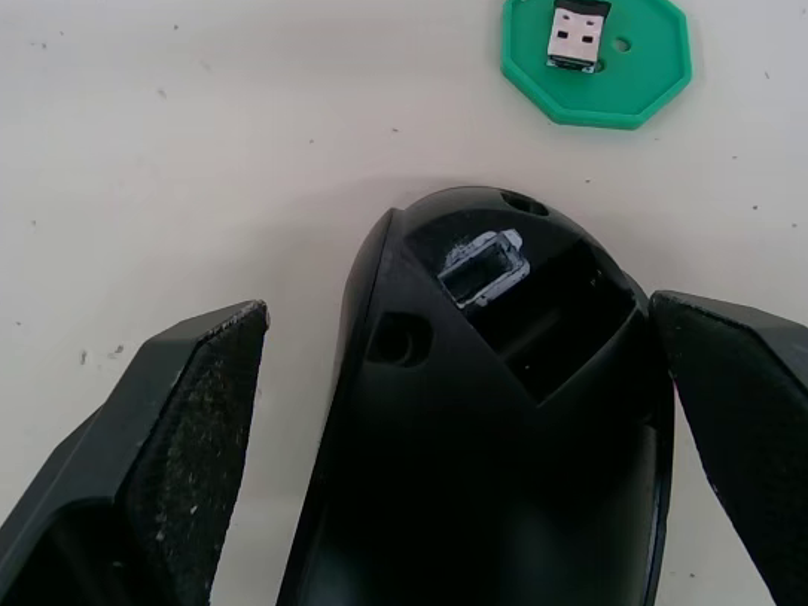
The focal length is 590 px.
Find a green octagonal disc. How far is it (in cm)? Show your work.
Location: (597, 45)
Opposite edges: (502, 41), (687, 50)
Size in pixels = sqrt((687 - 502)^2 + (50 - 41)^2) = 185 px
True size: about 4.4 cm
Distance = focal length * true size / size in pixels = 590 * 4.4 / 185 = 14.0 cm
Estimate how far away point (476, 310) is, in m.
0.093
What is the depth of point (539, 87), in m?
0.136
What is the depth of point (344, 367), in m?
0.087
